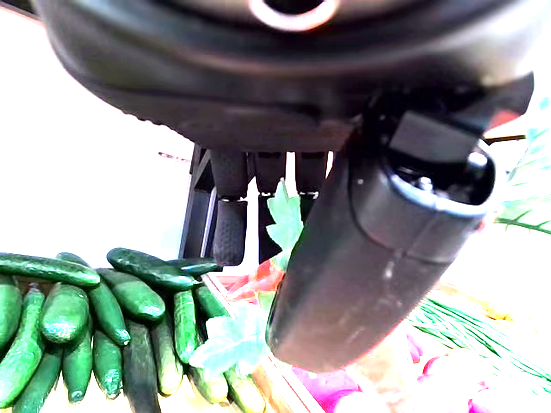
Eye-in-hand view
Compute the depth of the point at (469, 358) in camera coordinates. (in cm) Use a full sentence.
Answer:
The camera sees the point at (469, 358) at a depth of 40.8 centimeters.
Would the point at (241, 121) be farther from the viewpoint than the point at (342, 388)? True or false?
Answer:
false
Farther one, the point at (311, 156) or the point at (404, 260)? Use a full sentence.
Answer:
Of the point at (311, 156) and the point at (404, 260), the camera is farther from the point at (311, 156).
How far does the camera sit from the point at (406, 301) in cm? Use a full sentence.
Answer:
The point at (406, 301) lies at roughly 6.1 centimeters from the camera.
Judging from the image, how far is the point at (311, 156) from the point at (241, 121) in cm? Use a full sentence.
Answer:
The segment joining the point at (311, 156) and the point at (241, 121) has a length of 7.9 centimeters.
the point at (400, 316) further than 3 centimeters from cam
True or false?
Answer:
true
